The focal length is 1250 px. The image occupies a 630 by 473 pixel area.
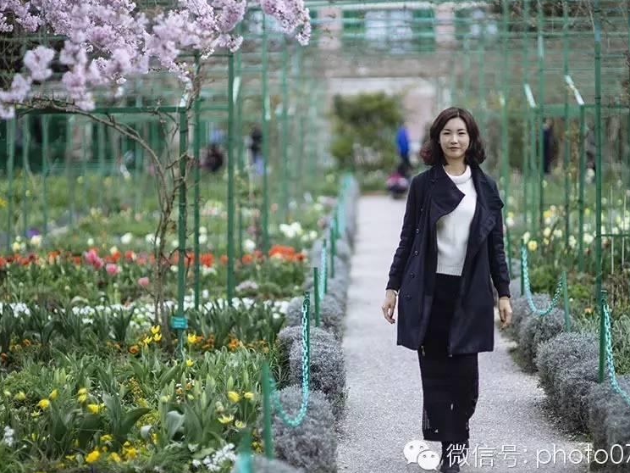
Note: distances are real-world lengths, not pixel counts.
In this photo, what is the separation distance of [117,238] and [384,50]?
14.0 feet

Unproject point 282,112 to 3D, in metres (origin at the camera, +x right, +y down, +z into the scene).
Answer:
(-0.38, -1.45, 14.61)

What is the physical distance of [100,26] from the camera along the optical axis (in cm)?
575

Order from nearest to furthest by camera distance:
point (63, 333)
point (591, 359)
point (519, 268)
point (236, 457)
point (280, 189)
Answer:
point (236, 457), point (591, 359), point (63, 333), point (519, 268), point (280, 189)

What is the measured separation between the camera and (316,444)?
184 inches

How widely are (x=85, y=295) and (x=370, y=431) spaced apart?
3645 millimetres

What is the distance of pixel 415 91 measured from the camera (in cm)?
3799

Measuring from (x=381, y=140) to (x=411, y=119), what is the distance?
3294 millimetres

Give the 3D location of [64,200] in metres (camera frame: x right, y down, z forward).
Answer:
(-3.52, -0.51, 17.55)

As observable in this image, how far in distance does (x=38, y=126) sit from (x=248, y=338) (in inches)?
771

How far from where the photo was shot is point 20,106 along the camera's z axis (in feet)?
21.1

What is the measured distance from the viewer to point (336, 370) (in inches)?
234

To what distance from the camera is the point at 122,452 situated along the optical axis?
189 inches

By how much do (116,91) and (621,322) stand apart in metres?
3.14

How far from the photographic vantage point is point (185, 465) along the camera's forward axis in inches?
180

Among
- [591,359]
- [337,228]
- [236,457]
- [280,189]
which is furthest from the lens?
[280,189]

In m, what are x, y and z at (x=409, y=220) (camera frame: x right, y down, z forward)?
(0.40, -0.07, 5.29)

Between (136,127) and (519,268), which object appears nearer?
(519,268)

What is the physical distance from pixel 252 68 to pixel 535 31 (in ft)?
11.5

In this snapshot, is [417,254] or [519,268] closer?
[417,254]

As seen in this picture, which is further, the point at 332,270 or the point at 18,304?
the point at 332,270

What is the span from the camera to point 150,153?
664cm

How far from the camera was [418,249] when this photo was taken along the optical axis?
5.17 m
